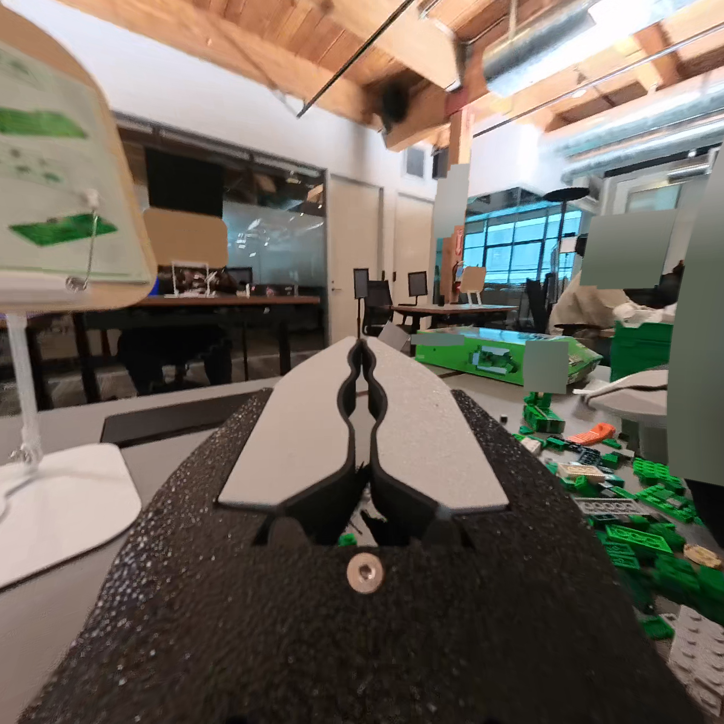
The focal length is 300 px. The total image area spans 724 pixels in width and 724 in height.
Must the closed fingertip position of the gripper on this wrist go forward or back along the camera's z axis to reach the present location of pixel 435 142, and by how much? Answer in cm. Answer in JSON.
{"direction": "forward", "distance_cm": 472.0}

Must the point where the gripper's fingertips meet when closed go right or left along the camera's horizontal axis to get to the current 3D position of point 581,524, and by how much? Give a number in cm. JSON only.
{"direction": "right", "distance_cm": 4.4}

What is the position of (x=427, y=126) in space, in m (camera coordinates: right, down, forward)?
(0.819, -2.953, 3.803)

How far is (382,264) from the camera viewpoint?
4742 mm

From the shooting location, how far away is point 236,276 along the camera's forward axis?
99.79 inches

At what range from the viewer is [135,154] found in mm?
2921

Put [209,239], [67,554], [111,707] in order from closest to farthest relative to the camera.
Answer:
[111,707] → [67,554] → [209,239]

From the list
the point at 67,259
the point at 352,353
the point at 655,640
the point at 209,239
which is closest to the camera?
the point at 352,353

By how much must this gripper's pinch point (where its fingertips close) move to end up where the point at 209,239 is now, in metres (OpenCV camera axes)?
(-0.719, -0.567, 1.285)

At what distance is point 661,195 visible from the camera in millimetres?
4995

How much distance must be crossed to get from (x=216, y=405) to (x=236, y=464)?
41.0 centimetres

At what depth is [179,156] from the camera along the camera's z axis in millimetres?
1204

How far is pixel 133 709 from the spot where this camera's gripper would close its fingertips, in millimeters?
122

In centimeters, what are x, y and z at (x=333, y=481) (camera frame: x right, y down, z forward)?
(-0.6, 2.7, 6.9)

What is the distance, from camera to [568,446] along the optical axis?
334 millimetres

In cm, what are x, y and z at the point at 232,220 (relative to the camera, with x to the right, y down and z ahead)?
(-149.4, -163.3, 350.2)

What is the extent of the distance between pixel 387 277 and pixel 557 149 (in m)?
2.904

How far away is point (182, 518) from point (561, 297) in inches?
94.71

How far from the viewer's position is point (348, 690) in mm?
39

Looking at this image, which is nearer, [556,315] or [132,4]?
[556,315]

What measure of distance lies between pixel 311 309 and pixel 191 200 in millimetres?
2995

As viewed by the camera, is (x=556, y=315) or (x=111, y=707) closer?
(x=111, y=707)

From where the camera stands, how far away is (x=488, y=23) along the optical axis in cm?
298.2

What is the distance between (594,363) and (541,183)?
5.367 meters

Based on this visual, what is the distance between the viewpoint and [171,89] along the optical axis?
289.2 cm

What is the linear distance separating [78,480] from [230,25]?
14.816ft
